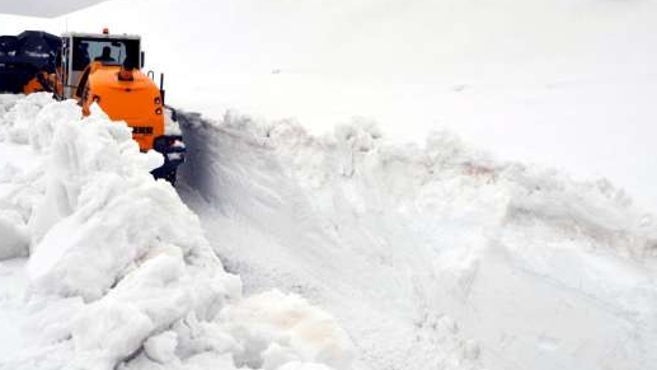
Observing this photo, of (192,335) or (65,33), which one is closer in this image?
(192,335)

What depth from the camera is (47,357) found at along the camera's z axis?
246 cm

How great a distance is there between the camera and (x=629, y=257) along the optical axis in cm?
405

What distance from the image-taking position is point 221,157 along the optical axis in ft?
28.9

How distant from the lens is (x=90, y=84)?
24.9 ft

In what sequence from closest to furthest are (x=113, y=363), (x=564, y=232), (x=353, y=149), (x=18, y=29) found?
(x=113, y=363), (x=564, y=232), (x=353, y=149), (x=18, y=29)

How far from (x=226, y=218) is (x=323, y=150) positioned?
2.26 meters

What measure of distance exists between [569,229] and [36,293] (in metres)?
3.90

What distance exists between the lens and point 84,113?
7.77 metres

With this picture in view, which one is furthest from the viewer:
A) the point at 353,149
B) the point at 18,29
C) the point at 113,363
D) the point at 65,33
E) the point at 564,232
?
the point at 18,29

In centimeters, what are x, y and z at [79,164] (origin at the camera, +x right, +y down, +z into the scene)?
(-196, -16, 410)

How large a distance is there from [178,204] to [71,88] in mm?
6231

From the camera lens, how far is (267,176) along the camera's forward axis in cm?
767

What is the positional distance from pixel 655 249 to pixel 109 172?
4093 mm

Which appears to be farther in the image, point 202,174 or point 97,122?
point 202,174

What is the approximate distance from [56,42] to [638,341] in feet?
41.0

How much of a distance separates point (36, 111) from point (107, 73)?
2613mm

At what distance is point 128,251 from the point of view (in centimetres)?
315

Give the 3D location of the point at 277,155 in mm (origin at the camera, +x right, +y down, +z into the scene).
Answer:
(-722, -415, 7406)

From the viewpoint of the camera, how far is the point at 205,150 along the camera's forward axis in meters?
9.32

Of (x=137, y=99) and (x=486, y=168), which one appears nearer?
(x=486, y=168)

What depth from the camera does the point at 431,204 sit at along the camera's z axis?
530 cm

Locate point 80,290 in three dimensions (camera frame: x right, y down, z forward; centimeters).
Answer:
(-138, 58, 293)
